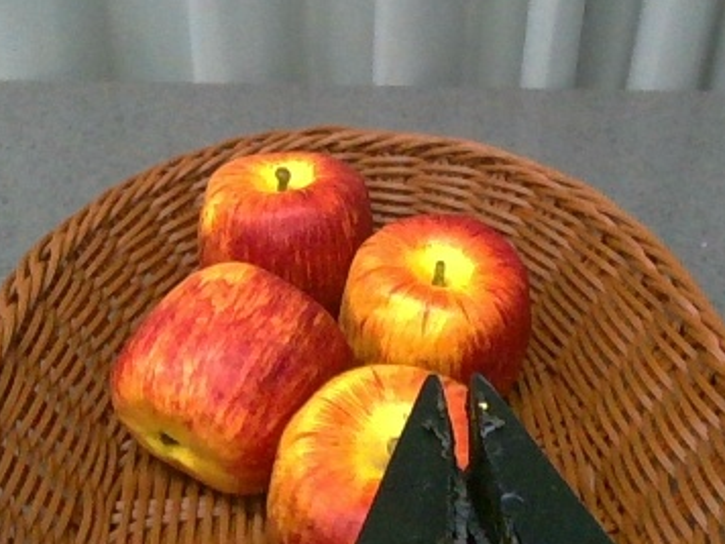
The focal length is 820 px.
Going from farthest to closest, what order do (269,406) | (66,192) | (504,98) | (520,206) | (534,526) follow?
(504,98) > (66,192) > (520,206) > (269,406) > (534,526)

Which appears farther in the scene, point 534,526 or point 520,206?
point 520,206

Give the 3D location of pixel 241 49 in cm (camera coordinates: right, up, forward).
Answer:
(-8.9, 16.4, 59.0)

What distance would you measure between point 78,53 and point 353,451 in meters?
0.498

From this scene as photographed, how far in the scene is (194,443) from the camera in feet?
0.799

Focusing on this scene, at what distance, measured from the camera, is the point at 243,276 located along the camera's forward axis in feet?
0.848

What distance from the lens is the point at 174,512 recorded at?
27.1 centimetres

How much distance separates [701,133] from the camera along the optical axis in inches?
21.42

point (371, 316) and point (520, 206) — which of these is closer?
point (371, 316)

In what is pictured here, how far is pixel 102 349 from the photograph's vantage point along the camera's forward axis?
307mm

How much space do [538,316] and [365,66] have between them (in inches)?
13.08

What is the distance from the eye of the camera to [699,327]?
0.851 ft

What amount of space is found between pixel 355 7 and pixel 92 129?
0.675ft

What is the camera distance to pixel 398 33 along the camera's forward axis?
58.1 cm

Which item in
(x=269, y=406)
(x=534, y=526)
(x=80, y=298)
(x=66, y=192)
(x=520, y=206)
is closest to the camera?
(x=534, y=526)

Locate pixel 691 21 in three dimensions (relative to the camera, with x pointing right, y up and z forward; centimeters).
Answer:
(23.8, 18.1, 57.4)

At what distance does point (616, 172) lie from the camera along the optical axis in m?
0.493

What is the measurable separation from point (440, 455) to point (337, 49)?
0.562 metres

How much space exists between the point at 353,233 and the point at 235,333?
0.074m

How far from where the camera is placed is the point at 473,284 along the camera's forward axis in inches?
10.25

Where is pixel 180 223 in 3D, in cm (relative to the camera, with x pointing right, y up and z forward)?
(-7.8, 2.1, 34.9)

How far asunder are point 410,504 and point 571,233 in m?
0.268

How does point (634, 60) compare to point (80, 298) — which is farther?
point (634, 60)
